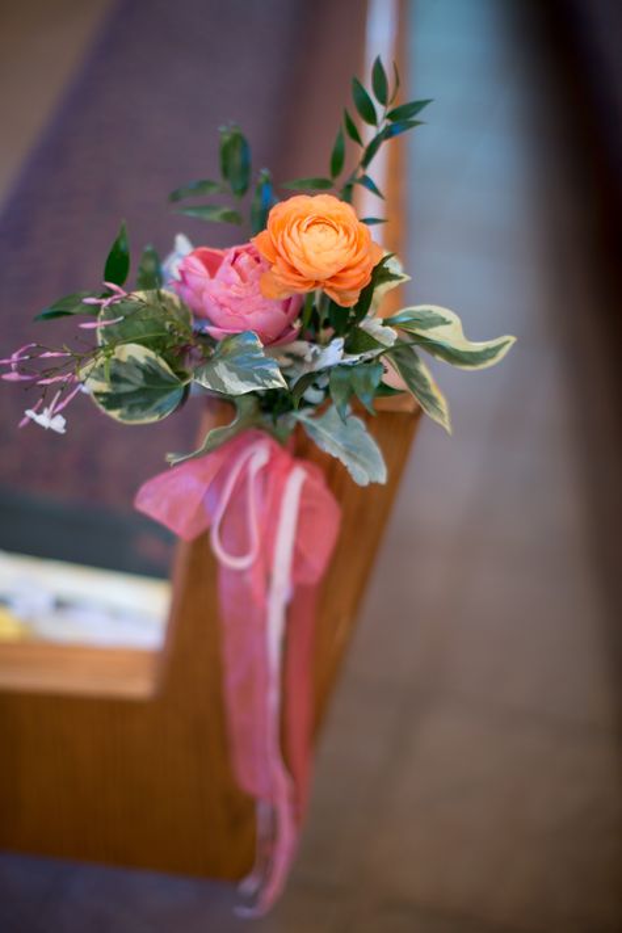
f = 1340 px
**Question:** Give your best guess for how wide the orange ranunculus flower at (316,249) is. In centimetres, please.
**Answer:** Width-wise, the orange ranunculus flower at (316,249) comes in at 6.5 cm.

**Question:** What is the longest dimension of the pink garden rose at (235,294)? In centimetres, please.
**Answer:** The longest visible dimension of the pink garden rose at (235,294) is 7.4 cm.

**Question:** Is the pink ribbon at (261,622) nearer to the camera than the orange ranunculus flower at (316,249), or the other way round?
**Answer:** Measured from the camera, the closer of the orange ranunculus flower at (316,249) and the pink ribbon at (261,622) is the orange ranunculus flower.

